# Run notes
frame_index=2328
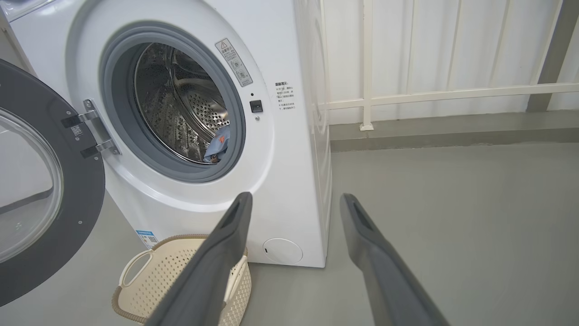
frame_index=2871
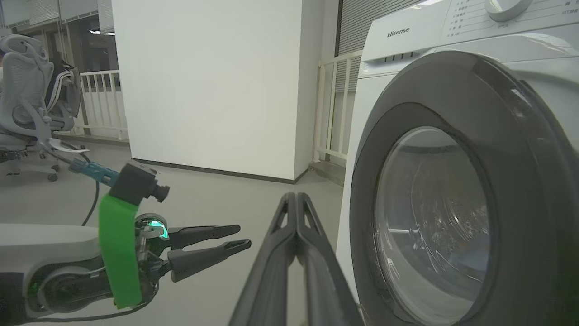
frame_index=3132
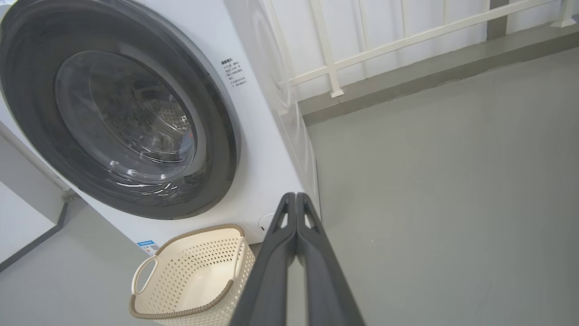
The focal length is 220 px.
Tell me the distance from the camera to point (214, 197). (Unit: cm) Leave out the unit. 46.9
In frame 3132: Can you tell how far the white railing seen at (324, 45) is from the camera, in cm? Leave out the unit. 94.8
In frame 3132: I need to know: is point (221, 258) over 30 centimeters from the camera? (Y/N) Y.
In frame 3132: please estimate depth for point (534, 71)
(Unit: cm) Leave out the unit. 80.9
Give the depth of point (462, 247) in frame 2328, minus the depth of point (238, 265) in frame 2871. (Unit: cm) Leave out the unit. -23.3
